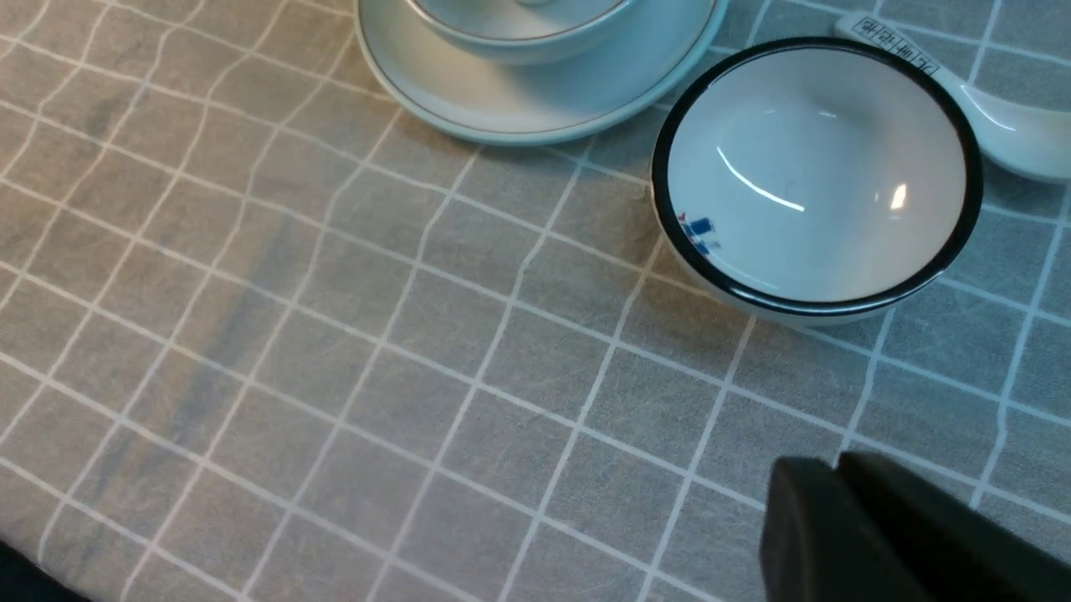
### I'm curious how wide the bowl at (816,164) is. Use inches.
Side to side, the width of the bowl at (816,164) is about 4.5 inches.

